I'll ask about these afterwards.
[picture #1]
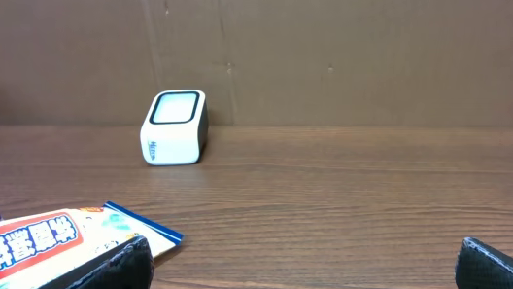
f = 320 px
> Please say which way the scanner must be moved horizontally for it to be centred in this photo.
right
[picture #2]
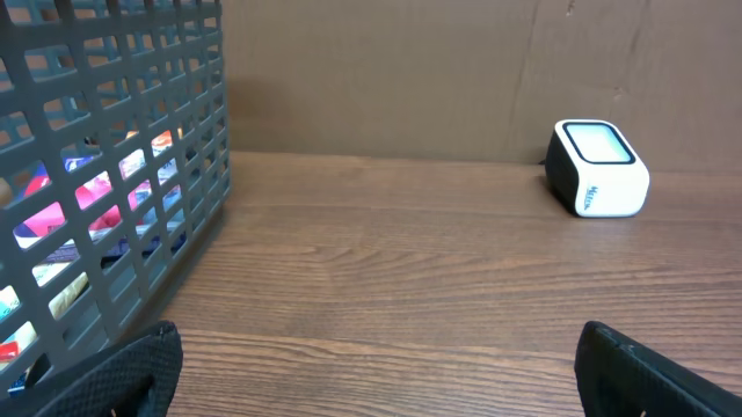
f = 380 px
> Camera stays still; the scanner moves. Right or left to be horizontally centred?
left
